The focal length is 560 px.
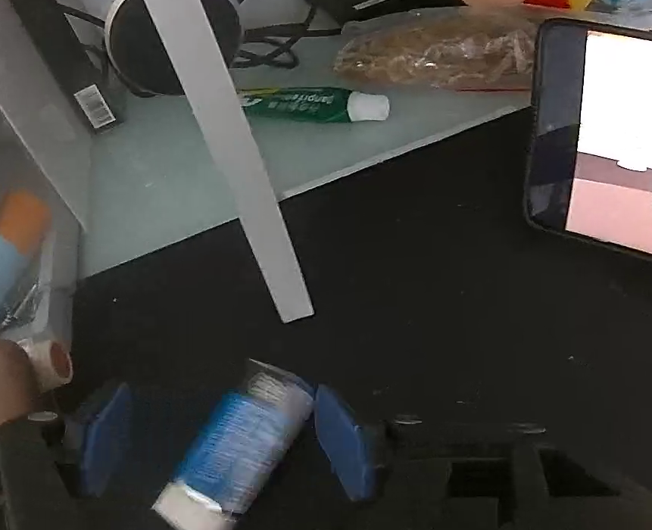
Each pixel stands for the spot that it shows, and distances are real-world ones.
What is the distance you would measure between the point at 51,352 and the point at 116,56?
131 millimetres

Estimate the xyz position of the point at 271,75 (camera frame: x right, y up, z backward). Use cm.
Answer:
(-3.0, 11.4, -32.2)

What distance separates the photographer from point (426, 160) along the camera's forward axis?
0.823 ft

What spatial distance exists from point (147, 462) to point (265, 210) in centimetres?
10.0

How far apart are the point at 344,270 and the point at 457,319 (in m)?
0.050

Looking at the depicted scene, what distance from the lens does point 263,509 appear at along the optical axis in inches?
6.56

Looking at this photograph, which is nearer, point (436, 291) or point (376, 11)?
point (436, 291)

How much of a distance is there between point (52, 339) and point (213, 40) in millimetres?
148

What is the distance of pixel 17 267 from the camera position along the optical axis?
21.6 cm

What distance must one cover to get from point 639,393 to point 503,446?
4.39 inches

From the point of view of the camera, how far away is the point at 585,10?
0.875 feet

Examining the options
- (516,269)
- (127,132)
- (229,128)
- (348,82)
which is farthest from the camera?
(127,132)

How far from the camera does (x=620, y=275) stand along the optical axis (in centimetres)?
19.0

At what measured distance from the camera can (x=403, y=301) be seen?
20.5 centimetres

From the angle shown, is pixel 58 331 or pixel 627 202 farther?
pixel 58 331

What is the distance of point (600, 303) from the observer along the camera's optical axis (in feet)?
0.609

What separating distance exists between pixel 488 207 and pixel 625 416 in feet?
0.335

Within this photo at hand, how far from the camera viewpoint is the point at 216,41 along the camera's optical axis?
123 mm

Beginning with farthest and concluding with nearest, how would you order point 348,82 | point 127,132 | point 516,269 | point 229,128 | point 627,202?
1. point 127,132
2. point 348,82
3. point 516,269
4. point 627,202
5. point 229,128

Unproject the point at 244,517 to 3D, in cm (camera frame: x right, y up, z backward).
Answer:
(-2.4, -8.1, -16.6)

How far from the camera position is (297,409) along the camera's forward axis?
176 mm

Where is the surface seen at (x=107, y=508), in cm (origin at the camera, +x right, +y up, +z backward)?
(-7.4, -8.8, -17.4)

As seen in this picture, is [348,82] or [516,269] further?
[348,82]
